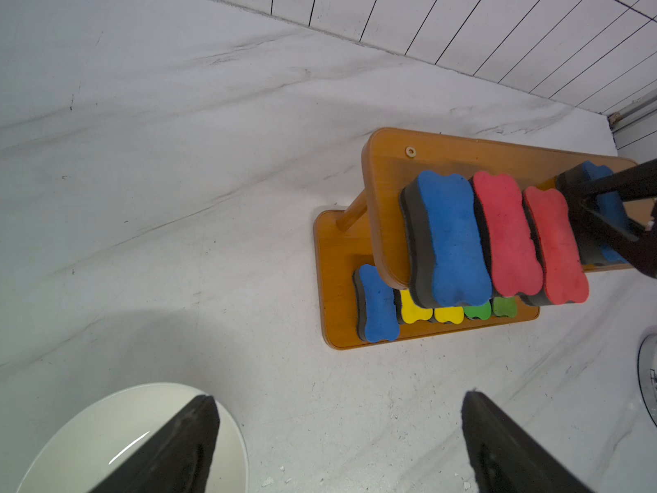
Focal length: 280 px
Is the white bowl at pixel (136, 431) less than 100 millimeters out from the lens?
Nope
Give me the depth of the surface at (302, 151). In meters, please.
0.319 meters
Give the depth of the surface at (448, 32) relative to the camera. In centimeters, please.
40.1 centimeters
